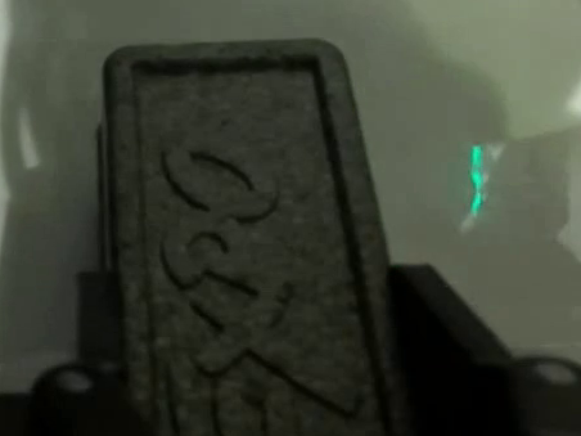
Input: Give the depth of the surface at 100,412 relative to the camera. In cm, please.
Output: 11.1 cm
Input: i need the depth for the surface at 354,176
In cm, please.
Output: 17.2 cm
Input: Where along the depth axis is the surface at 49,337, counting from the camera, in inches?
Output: 8.4 in
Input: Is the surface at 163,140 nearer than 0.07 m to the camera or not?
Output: no
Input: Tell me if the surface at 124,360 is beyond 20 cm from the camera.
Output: no
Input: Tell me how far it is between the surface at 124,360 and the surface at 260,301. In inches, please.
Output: 1.0 in
